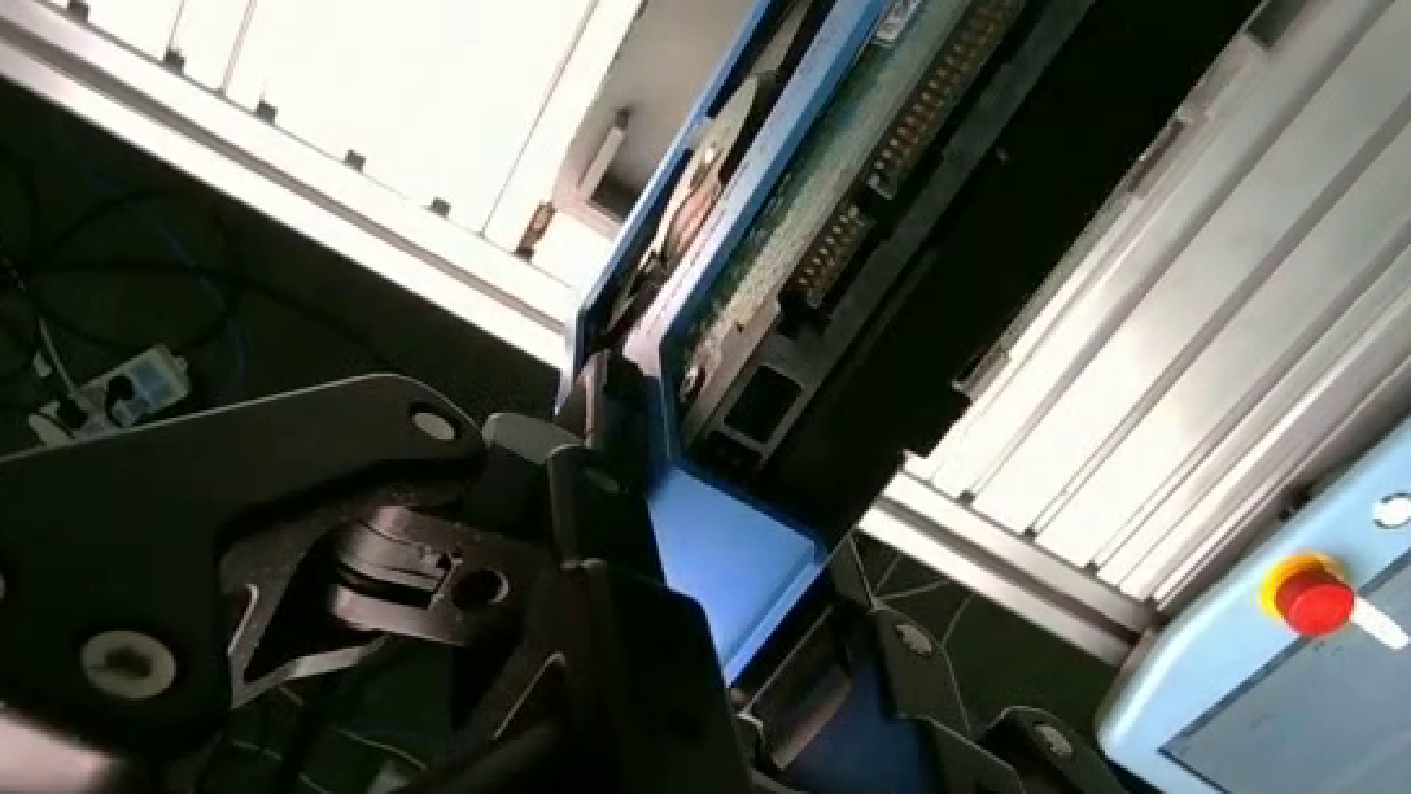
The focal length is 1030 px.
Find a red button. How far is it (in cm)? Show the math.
Pixel: (1313, 600)
Endpoints: (1289, 576), (1340, 627)
Size in pixels = sqrt((1340 - 1289)**2 + (627 - 576)**2) = 72 px
True size ~ 3.1 cm
Distance from the camera = focal length * true size / size in pixels = 1030 * 3.1 / 72 = 44.3 cm
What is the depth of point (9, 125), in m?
1.217
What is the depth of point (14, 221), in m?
1.270
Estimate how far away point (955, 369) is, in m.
0.121
